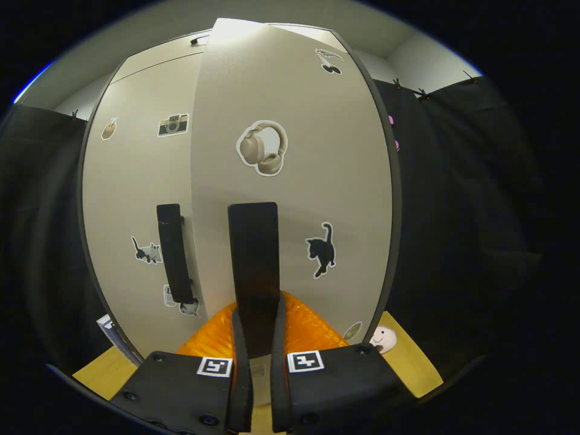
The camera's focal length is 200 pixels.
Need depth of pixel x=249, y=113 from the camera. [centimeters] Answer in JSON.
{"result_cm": 8.8}

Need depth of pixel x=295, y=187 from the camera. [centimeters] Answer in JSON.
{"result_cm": 10.2}

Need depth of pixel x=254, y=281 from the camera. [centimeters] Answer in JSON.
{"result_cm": 9.3}

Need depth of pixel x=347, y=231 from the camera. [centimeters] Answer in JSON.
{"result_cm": 11.5}

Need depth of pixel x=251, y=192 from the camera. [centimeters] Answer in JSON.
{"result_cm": 9.5}

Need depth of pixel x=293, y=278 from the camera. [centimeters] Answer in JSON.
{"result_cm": 11.0}

